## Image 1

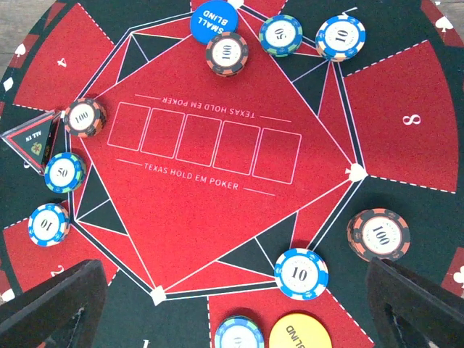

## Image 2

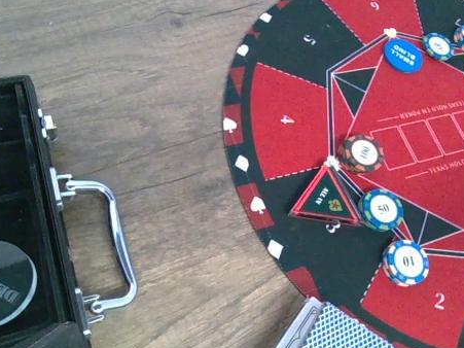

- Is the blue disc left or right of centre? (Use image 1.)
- left
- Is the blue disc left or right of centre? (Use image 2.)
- right
